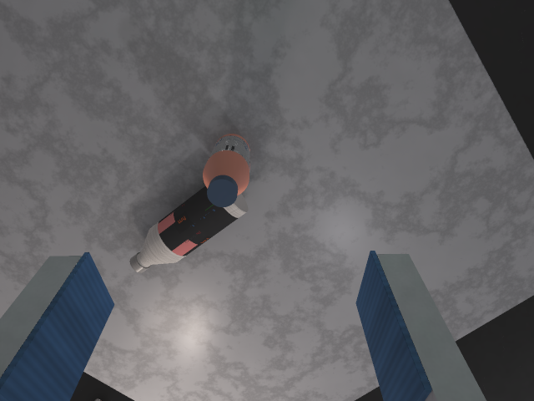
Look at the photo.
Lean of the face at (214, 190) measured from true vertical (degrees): 90
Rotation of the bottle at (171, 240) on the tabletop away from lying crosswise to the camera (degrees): 37
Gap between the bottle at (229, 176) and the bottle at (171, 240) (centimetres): 0.6
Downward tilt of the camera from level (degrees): 67
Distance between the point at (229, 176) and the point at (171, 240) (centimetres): 18.2
